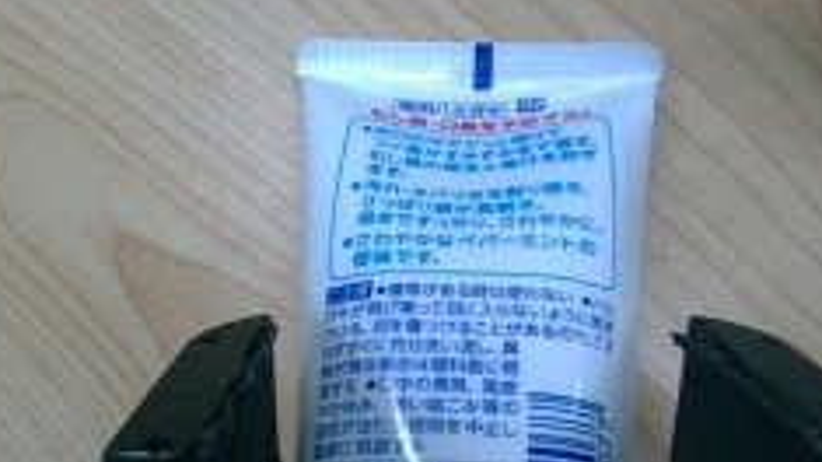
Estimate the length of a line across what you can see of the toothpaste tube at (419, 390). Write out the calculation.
Real size ≈ 4.4 cm
Edge pixels: (301, 388), (633, 395)
Apparent size = sqrt((633 - 301)^2 + (395 - 388)^2) = 332 px
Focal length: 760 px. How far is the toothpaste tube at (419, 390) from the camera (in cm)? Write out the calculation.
Distance = focal length * real size / apparent size = 760 * 4.4 / 332 = 10.1 cm
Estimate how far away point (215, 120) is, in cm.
14.0
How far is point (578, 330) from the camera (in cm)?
10.1
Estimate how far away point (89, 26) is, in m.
0.148
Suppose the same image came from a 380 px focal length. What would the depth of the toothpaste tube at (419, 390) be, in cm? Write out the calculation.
Distance = focal length * real size / apparent size = 380 * 4.4 / 332 = 5.0 cm
